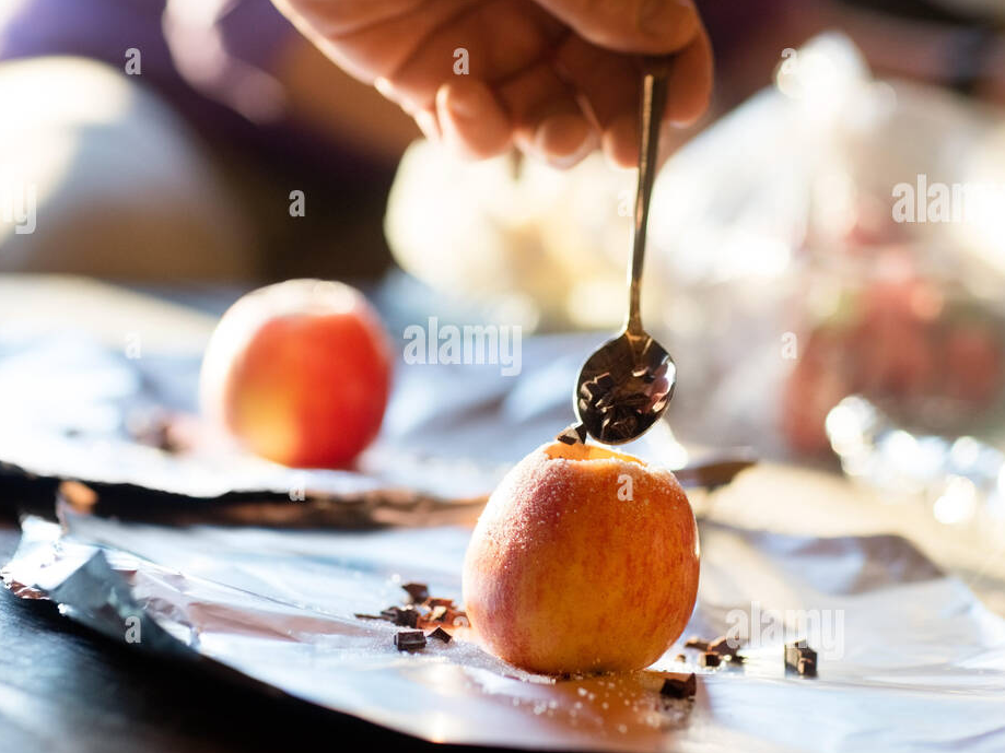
The 3D distance between the spoon bowl at (623, 389) and the blurred apple at (300, 373) comes to 21 cm.
The z-distance from the camera to the spoon bowl at (623, 389) is 65 cm.
For the hollowed apple at (582, 564) versus the blurred apple at (300, 373), closer to the camera is the hollowed apple.
The photo places the spot at pixel (829, 316) at a depth of 88 cm.
The real-world distance between the spot at pixel (15, 750) and the hollowed apple at (582, 564) is approximately 17 cm.
The distance between the lens and the spot at pixel (840, 286) is 88 cm.
